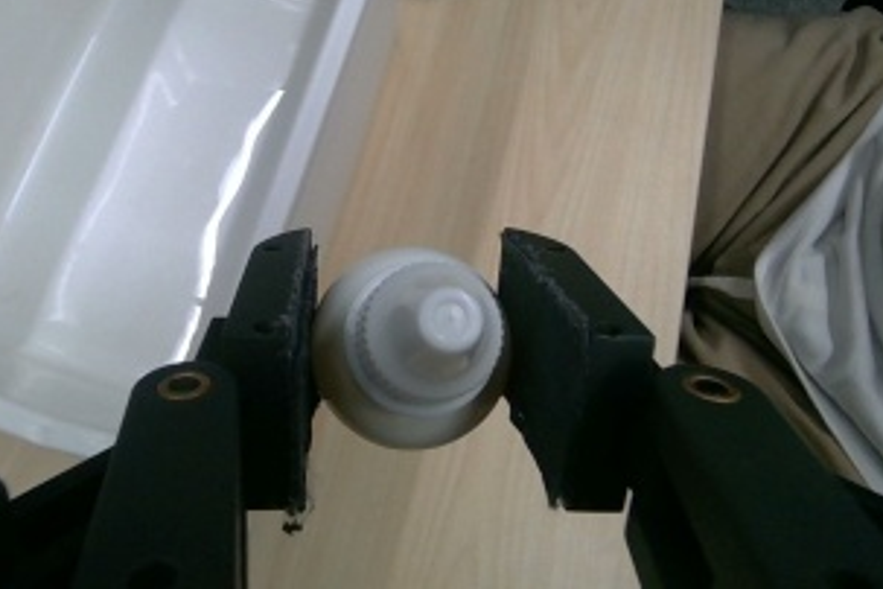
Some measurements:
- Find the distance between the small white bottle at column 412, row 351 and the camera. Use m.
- 0.084m
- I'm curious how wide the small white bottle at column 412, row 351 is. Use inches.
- 1.1in
